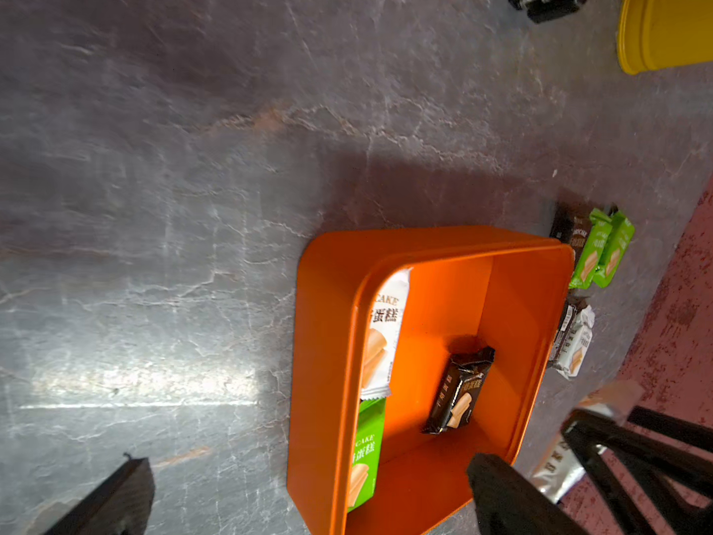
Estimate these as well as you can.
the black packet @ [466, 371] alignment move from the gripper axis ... Right by 12 cm, then down by 9 cm.
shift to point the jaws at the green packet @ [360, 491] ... Right by 3 cm, then down by 13 cm.
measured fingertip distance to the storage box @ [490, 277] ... 24 cm.
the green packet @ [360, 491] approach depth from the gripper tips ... 8 cm.
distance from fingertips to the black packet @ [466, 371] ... 22 cm.
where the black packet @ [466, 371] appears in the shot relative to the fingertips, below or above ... Above.
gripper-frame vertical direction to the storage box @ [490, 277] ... Down.
